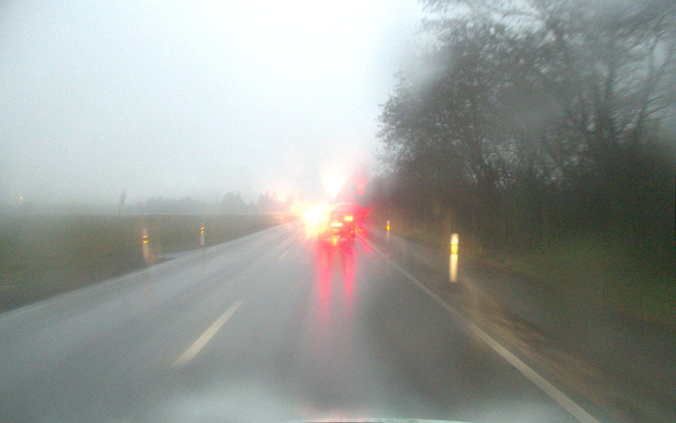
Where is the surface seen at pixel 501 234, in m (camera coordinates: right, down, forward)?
(7.06, 1.13, 25.45)

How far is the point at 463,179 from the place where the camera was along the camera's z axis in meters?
30.6

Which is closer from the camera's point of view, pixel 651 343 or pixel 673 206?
pixel 651 343

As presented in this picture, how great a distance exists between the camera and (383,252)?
26.9 metres

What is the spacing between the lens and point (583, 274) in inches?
622

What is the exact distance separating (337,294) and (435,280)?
12835mm

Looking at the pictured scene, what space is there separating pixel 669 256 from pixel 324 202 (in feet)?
49.1

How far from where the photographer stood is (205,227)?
26973 mm

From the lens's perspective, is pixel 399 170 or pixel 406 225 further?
pixel 399 170

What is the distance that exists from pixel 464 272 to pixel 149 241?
1082 centimetres

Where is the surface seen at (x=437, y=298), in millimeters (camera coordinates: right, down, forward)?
(1687, 1541, 10238)

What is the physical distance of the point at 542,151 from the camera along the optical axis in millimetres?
20444

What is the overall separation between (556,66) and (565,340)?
9.33m

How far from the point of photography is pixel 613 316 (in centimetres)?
1006

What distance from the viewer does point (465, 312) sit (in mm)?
8492

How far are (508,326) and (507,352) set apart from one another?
1.75 meters

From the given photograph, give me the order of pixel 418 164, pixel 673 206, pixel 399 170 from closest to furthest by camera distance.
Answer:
pixel 673 206
pixel 418 164
pixel 399 170

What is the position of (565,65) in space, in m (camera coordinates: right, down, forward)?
(5.69, -3.47, 14.53)

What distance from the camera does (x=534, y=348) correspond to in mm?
6892

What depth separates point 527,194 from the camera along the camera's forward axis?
81.3ft

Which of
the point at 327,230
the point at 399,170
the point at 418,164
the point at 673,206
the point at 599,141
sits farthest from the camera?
the point at 399,170

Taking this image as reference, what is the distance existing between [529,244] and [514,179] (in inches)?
150

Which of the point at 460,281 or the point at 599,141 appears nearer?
the point at 460,281
